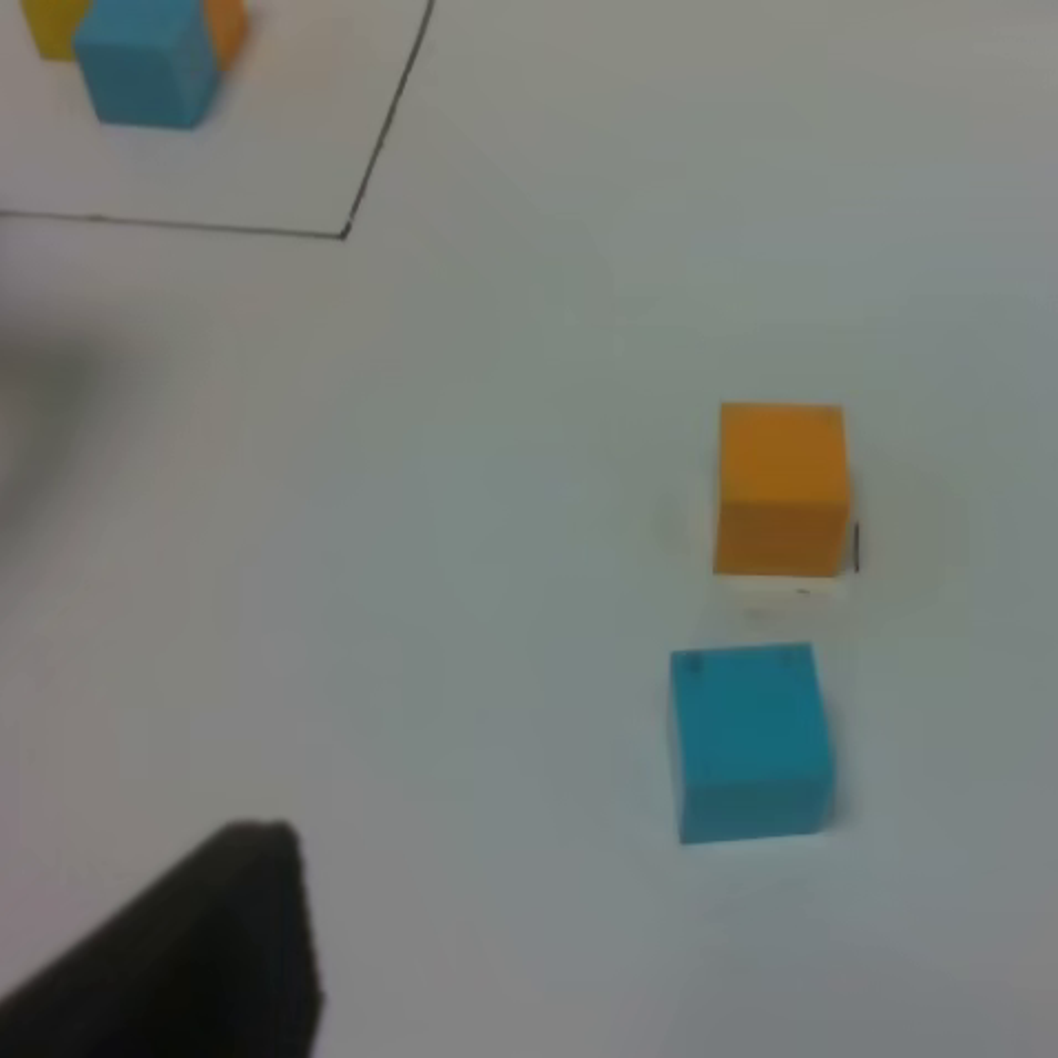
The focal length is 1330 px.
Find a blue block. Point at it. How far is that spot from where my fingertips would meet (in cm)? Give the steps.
Where the fingertips would meet: at (733, 882), depth ≈ 12.0 cm
Blue block: at (747, 740), depth ≈ 35.8 cm
Forward = object depth - fingertip depth = 35.8 - 12.0 = 23.8 cm
Right of the fingertips ≈ 1.3 cm
Down from the fingertips ≈ 2.3 cm
Distance = √(forward² + right² + down²) = √(23.8² + 1.3² + 2.3²) = 23.9 cm
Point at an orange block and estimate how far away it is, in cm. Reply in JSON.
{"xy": [780, 485], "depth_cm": 40.9}
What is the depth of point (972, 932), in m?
0.362
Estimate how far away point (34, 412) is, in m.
0.478
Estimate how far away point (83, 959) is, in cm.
8.9
